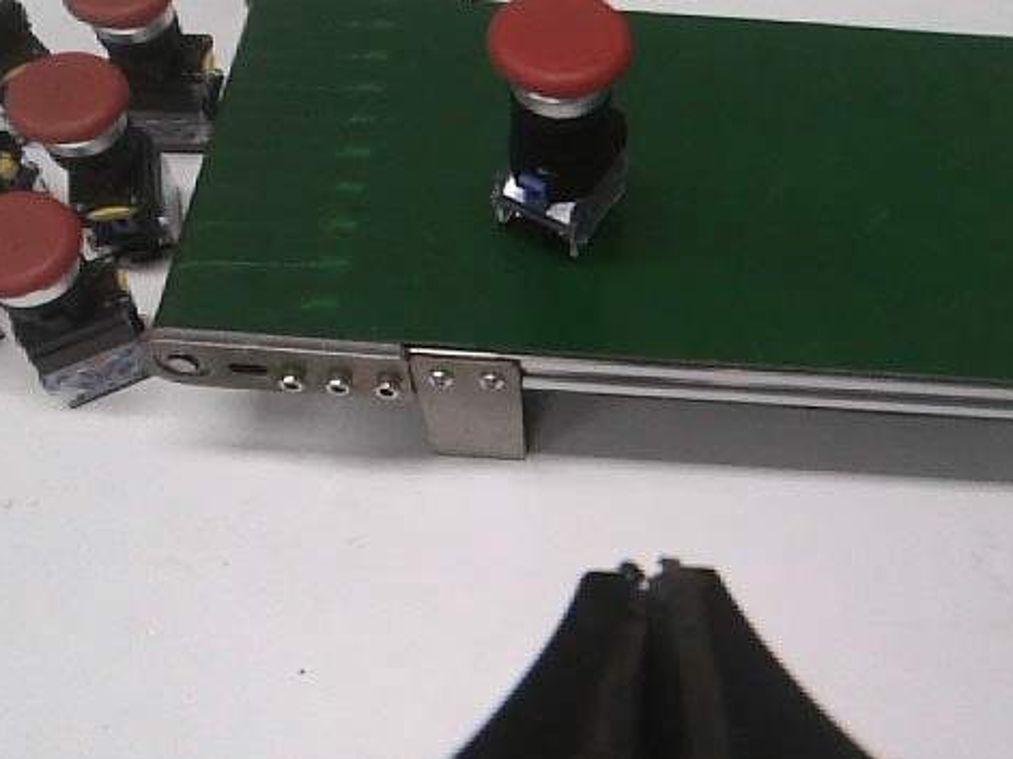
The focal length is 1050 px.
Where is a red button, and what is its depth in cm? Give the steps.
Location: (555, 41)
Endpoints: (489, 43), (631, 43)
Size in the image = 631 - 489 = 142 px
Actual size: about 3.9 cm
Depth = focal length * actual size / size in the image = 1050 * 3.9 / 142 = 28.8 cm
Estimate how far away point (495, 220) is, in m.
0.342
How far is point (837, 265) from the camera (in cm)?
34.2
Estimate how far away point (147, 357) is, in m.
0.320
